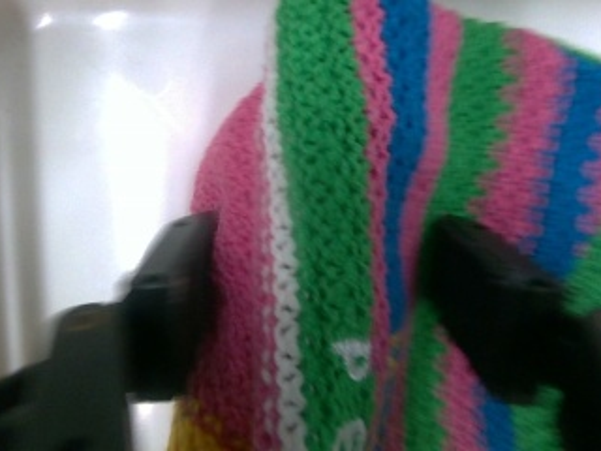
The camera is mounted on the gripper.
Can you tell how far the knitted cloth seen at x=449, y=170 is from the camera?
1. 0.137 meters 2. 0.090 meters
2
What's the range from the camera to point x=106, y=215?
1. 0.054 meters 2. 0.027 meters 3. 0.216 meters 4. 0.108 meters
4
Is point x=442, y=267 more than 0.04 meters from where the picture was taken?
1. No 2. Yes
2
